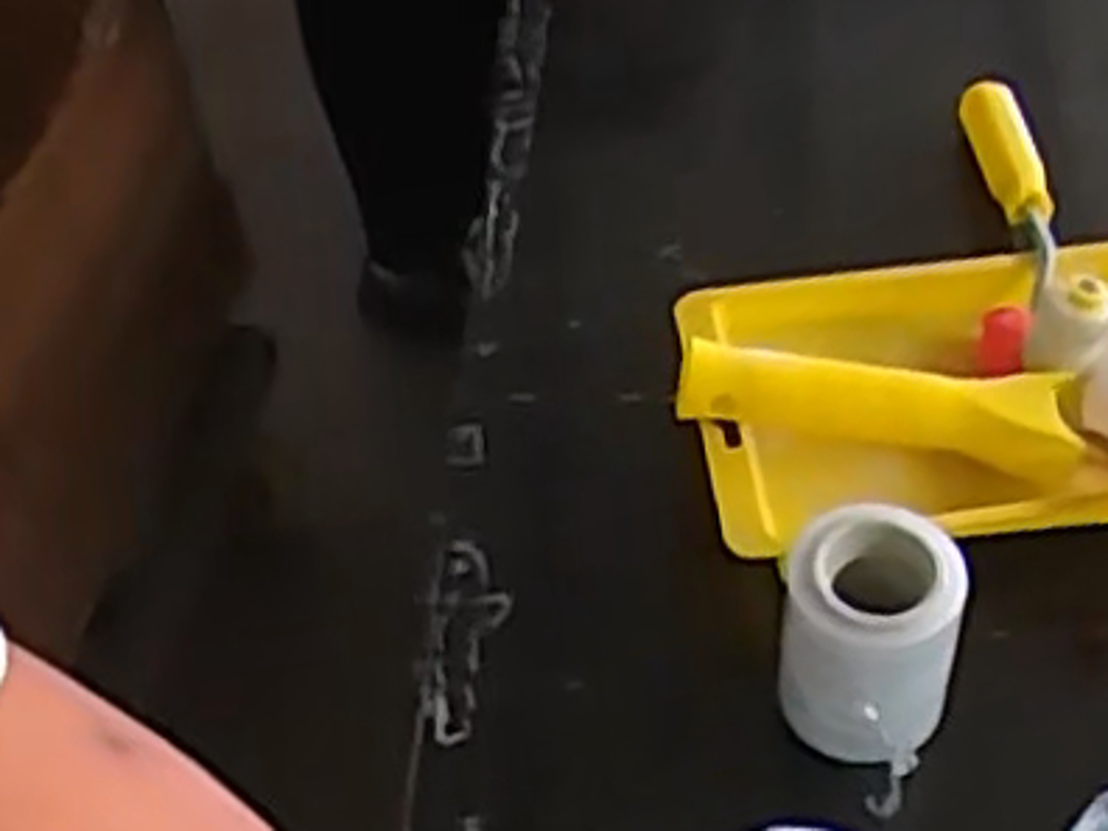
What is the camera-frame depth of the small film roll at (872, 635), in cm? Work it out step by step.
Opposite edges: (872, 503), (872, 766)
Actual size across the view ≈ 7.7 cm
Size in pixels = 766 - 503 = 263 px
Focal length ≈ 1730 px
Distance from the camera = focal length × actual size / size in pixels = 1730 × 7.7 / 263 = 50.7 cm
